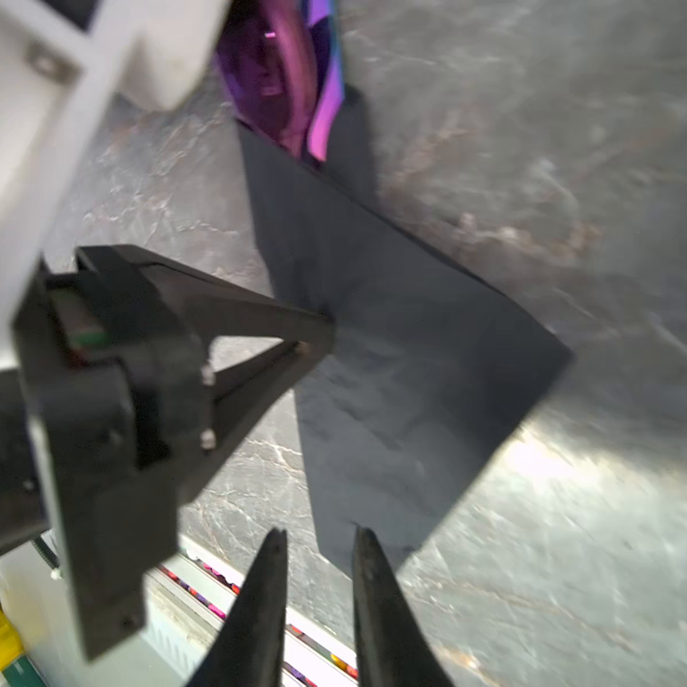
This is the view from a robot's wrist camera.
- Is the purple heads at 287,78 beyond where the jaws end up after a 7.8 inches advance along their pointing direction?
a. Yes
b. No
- b
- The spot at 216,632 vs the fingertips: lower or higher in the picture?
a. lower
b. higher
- a
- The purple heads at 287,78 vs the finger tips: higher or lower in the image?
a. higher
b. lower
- a
